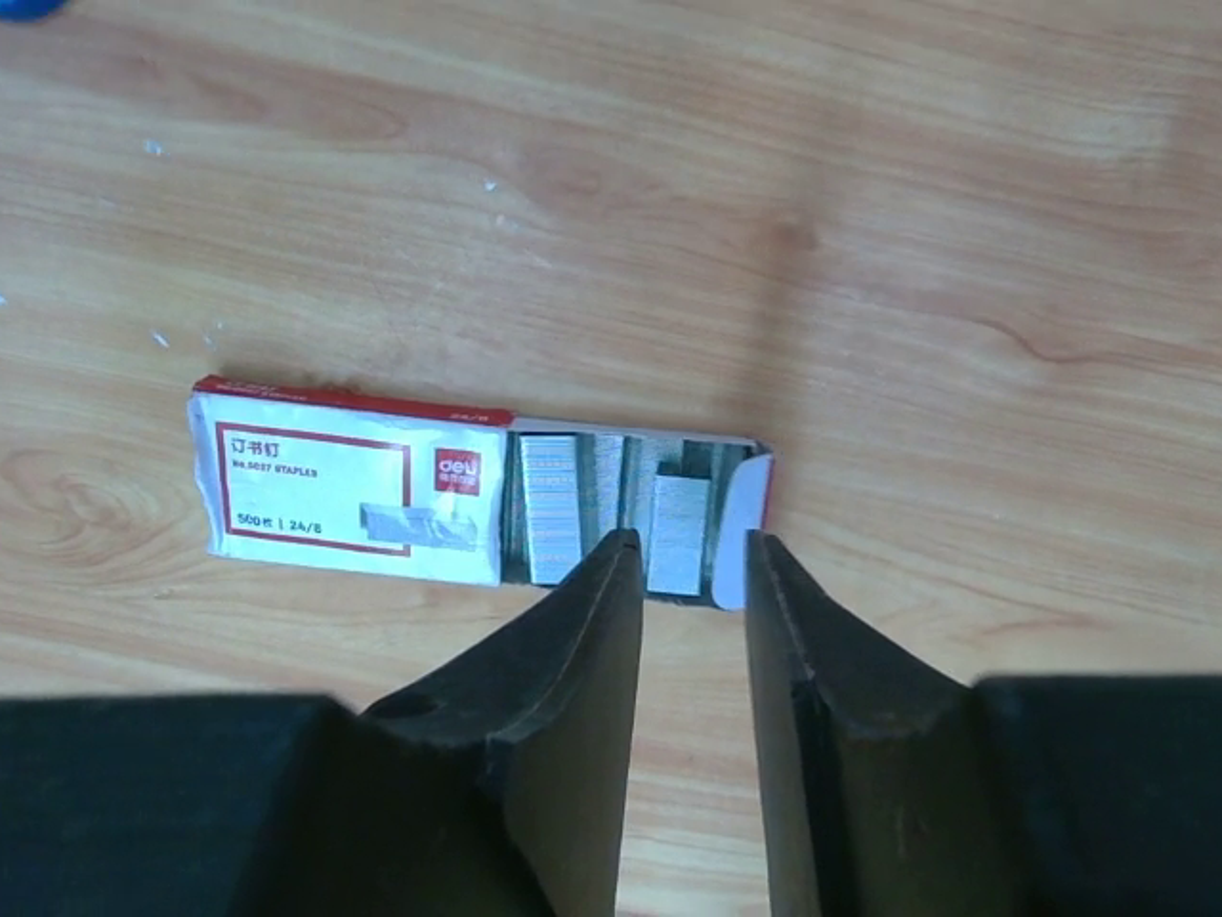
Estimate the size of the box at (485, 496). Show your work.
Physical size ≈ 12.2 cm
Opposite edges: (194, 464), (758, 527)
Apparent size = √((758 − 194)² + (527 − 464)²) = 568 px
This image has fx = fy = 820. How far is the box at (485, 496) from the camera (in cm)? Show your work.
Depth = focal length × physical size / apparent size = 820 × 12.2 / 568 = 17.6 cm
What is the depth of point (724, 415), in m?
0.18
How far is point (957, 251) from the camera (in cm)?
16.9
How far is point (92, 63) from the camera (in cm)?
16.1
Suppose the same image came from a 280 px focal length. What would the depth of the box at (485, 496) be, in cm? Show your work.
Depth = focal length × physical size / apparent size = 280 × 12.2 / 568 = 6.0 cm
